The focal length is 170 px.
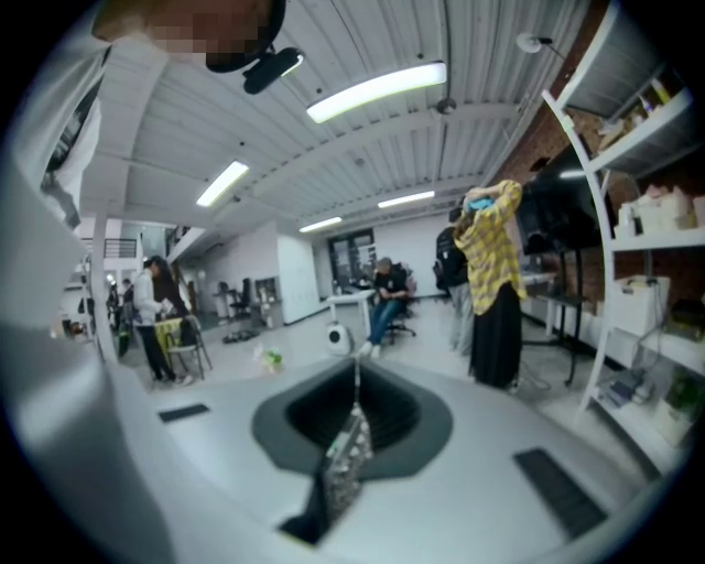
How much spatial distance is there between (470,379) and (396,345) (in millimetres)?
1080

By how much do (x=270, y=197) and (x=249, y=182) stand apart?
0.665 meters

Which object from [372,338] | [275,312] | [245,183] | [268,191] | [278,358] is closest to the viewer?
[278,358]

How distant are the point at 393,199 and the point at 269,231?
10.236 ft

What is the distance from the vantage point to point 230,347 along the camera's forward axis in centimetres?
250.5

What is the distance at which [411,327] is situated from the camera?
266.4cm

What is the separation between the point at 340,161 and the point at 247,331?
387.0cm

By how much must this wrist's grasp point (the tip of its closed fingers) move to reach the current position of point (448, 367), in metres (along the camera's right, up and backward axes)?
(0.896, -0.813, -1.259)

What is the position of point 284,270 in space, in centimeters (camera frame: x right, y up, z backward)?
(-182.4, 19.0, -398.0)

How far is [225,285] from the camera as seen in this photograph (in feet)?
13.689

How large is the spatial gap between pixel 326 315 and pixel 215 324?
9.662 ft

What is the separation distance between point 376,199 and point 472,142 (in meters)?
2.235

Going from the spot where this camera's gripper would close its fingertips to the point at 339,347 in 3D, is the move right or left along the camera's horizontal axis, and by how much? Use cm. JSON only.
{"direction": "left", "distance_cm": 20.9}

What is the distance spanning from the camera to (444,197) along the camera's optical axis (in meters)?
3.633

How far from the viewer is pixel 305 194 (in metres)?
3.122

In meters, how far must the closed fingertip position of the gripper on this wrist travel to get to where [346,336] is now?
2.000

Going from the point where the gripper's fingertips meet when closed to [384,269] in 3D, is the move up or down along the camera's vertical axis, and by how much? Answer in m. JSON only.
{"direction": "up", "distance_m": 0.176}

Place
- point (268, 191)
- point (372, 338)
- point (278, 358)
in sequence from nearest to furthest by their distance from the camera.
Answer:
point (278, 358) < point (372, 338) < point (268, 191)

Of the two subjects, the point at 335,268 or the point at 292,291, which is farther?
the point at 335,268

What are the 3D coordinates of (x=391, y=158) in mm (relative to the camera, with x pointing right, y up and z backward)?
(562, 1944, -2309)

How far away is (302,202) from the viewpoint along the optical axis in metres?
3.422

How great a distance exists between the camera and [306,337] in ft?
9.308

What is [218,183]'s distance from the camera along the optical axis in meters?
1.548

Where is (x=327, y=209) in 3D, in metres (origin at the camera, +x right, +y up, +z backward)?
(-0.746, 1.745, -4.020)

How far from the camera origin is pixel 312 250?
17.135ft

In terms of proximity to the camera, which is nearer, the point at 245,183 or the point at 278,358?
the point at 278,358
